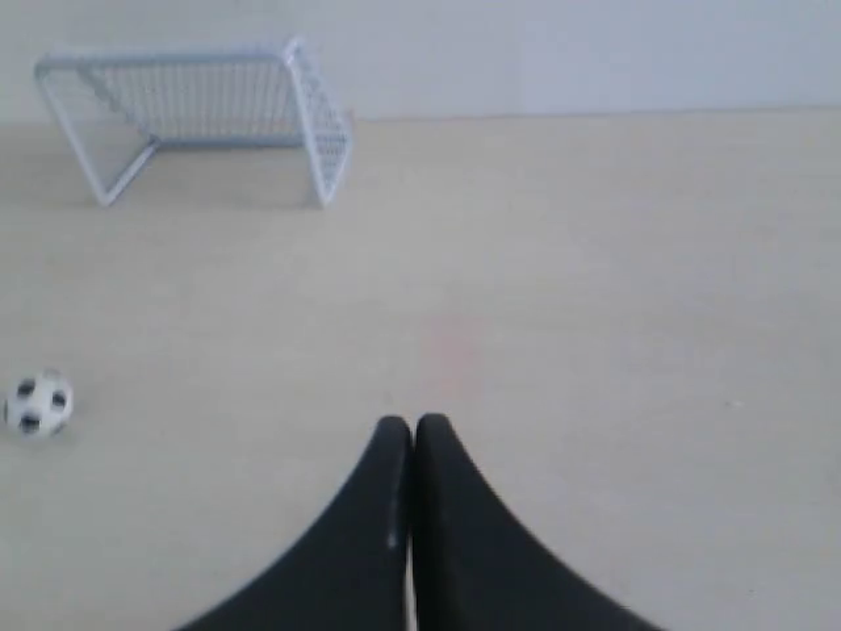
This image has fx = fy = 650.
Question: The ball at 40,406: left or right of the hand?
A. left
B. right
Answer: A

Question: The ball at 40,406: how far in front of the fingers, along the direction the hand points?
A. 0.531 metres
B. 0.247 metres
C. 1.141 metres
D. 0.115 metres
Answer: B

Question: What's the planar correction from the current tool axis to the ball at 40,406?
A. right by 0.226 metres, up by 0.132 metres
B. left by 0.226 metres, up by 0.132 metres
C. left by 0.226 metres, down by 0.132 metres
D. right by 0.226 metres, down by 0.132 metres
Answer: C

